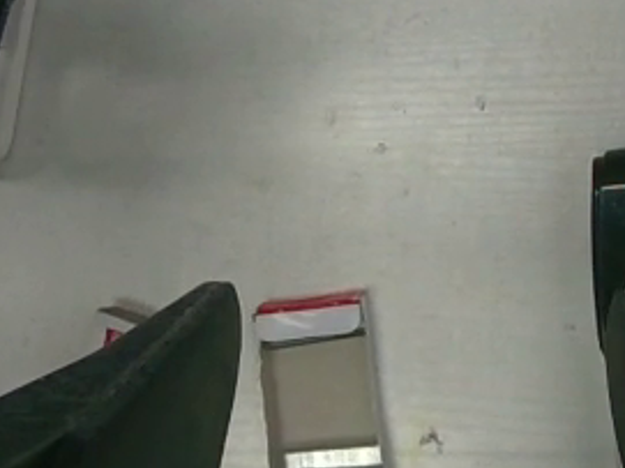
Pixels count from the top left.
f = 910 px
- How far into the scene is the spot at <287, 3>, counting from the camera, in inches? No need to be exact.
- 13 inches.
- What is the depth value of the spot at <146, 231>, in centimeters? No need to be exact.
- 34 centimeters.
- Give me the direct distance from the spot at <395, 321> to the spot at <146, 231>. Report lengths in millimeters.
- 97 millimeters.
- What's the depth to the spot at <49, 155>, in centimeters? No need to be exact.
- 35 centimeters.
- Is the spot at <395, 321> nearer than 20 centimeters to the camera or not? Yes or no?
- No.
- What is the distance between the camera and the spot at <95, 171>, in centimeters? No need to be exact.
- 35 centimeters.
